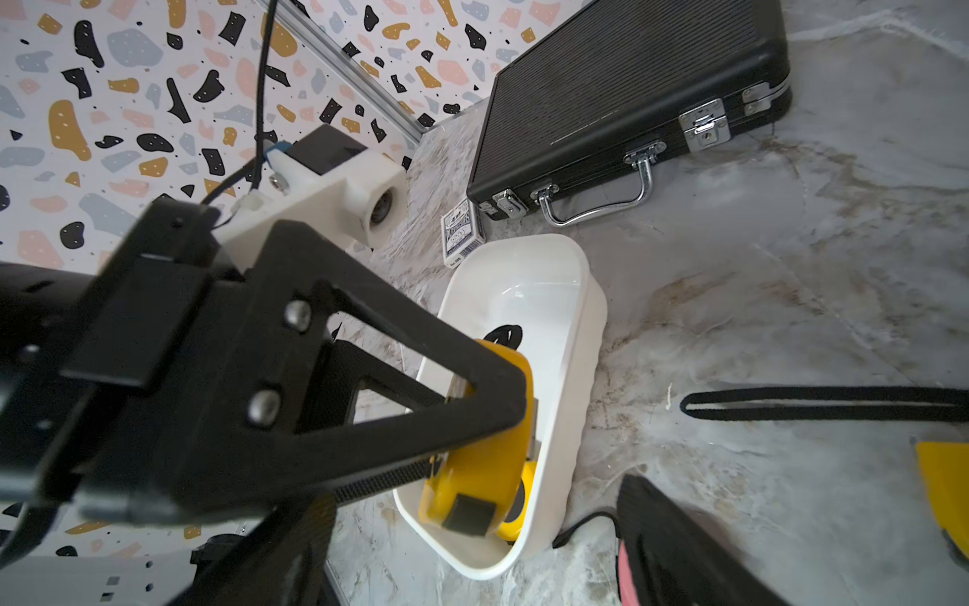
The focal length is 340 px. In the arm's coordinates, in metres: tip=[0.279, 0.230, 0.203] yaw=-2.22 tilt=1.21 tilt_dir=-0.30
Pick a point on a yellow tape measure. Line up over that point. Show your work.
Yellow tape measure: pixel (484, 461)
Going straight down, the gripper lands at: (479, 495)
Offset right in the image ~ 0.006 m
Offset up in the image ~ 0.007 m
Image right, in the arm's axes = (cos(yaw), sin(yaw)) = (cos(-2.22), sin(-2.22)) = (-0.605, -0.797)
Image up, in the arm's axes = (-sin(yaw), cos(yaw)) = (0.797, -0.605)
Move = offset right * image right + offset up * image up = 0.006 * (-0.605, -0.797) + 0.007 * (0.797, -0.605) = (0.002, -0.009) m
Goal = tip + move = (0.279, 0.230) + (0.002, -0.009) = (0.281, 0.221) m
Length of the move = sqrt(0.002**2 + (-0.009)**2) = 0.009 m
Lined up before moving (within 0.02 m)? 0.009 < 0.02, so yes
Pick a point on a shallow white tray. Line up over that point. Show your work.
Shallow white tray: pixel (529, 294)
Going straight down, the gripper lands at: (479, 495)
Offset right in the image ~ -0.088 m (measured in the arm's xy plane; from this camera angle, the point appears right of the landing spot)
Offset up in the image ~ 0.204 m
Image right, in the arm's axes = (cos(yaw), sin(yaw)) = (cos(-2.22), sin(-2.22)) = (-0.605, -0.797)
Image up, in the arm's axes = (-sin(yaw), cos(yaw)) = (0.797, -0.605)
Move = offset right * image right + offset up * image up = -0.088 * (-0.605, -0.797) + 0.204 * (0.797, -0.605) = (0.216, -0.053) m
Goal = tip + move = (0.279, 0.230) + (0.216, -0.053) = (0.495, 0.177) m
Length of the move = sqrt(0.216**2 + (-0.053)**2) = 0.222 m
Lined up before moving (within 0.02 m)? 0.222 >= 0.02, so no
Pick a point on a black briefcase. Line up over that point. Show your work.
Black briefcase: pixel (629, 99)
Going straight down, the gripper lands at: (479, 495)
Offset right in the image ~ 0.068 m
Offset up in the image ~ 0.280 m
Image right, in the arm's axes = (cos(yaw), sin(yaw)) = (cos(-2.22), sin(-2.22)) = (-0.605, -0.797)
Image up, in the arm's axes = (-sin(yaw), cos(yaw)) = (0.797, -0.605)
Move = offset right * image right + offset up * image up = 0.068 * (-0.605, -0.797) + 0.280 * (0.797, -0.605) = (0.182, -0.224) m
Goal = tip + move = (0.279, 0.230) + (0.182, -0.224) = (0.461, 0.006) m
Length of the move = sqrt(0.182**2 + (-0.224)**2) = 0.289 m
Lined up before moving (within 0.02 m)? 0.289 >= 0.02, so no
